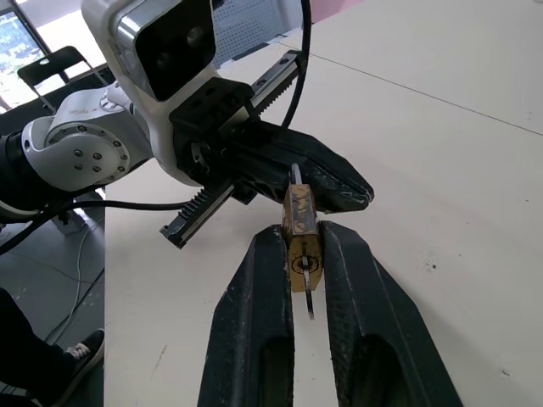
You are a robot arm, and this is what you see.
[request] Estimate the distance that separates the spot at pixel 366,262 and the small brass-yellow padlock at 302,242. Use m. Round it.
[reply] I'd say 0.02 m.
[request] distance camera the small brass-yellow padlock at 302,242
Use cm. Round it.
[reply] Looks like 9 cm.
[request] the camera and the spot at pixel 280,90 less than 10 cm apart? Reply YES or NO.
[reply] NO
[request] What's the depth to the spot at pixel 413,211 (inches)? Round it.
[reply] Estimated at 10 in.
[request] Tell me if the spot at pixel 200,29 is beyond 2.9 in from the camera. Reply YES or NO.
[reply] YES
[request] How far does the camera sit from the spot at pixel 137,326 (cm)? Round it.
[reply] 25 cm, roughly.
